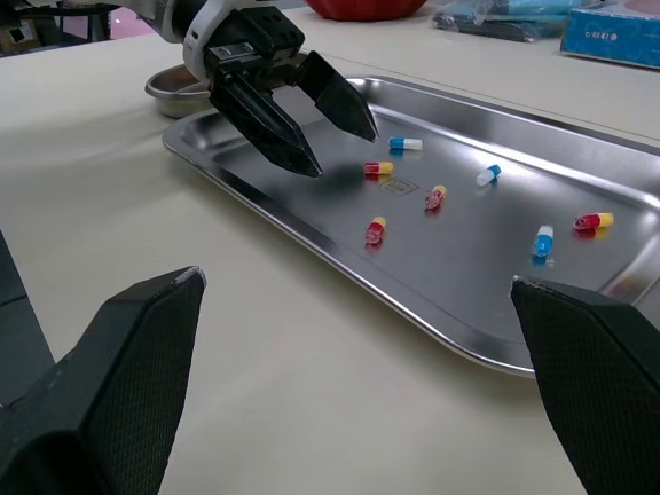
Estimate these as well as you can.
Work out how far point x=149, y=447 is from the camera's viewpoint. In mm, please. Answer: Depth: 70 millimeters.
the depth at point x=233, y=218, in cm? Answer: It's 25.9 centimeters away.
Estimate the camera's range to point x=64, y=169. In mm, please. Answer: Looks like 325 millimeters.
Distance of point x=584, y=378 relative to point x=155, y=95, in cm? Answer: approx 41.3 centimeters
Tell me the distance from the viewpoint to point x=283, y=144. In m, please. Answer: Roughly 0.252 meters.
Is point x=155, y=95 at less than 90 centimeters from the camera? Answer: yes
